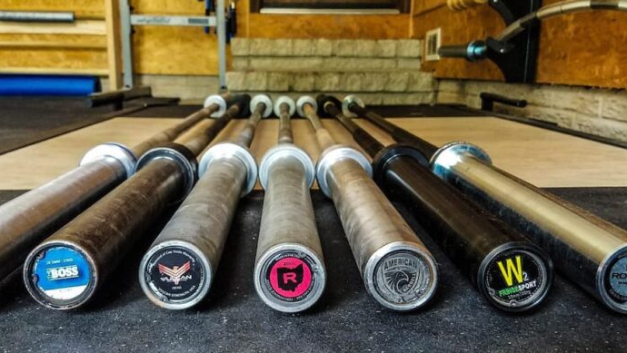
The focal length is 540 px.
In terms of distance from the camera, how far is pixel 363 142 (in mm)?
1712

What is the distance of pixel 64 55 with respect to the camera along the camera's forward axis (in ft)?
16.6

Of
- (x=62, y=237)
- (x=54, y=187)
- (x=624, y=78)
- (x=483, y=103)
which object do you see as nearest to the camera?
(x=62, y=237)

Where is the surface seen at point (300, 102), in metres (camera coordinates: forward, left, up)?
(3.21, 0.08, 0.45)

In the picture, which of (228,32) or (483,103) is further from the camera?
(228,32)

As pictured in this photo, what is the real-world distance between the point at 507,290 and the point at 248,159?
0.65 m

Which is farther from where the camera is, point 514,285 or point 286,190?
point 286,190

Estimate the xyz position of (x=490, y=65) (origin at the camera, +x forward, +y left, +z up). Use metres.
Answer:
(3.28, -1.05, 0.66)

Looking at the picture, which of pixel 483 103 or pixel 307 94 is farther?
pixel 307 94

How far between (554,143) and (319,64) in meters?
2.69

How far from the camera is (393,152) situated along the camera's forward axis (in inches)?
46.8

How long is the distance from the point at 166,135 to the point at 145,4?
3.76 metres

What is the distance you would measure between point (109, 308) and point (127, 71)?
453 cm

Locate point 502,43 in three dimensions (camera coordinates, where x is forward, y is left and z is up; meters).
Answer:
(2.73, -0.94, 0.66)

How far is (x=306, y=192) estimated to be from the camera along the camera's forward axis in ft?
3.20

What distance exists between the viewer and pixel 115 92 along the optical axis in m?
3.65

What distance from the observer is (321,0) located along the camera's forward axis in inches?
190

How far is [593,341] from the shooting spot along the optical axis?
64cm

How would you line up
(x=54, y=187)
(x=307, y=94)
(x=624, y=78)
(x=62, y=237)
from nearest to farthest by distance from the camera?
(x=62, y=237)
(x=54, y=187)
(x=624, y=78)
(x=307, y=94)

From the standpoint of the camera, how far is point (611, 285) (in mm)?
694

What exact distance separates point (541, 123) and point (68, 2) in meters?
4.38

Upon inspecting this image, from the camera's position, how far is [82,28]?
4.89 metres

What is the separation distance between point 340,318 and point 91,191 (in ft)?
1.80
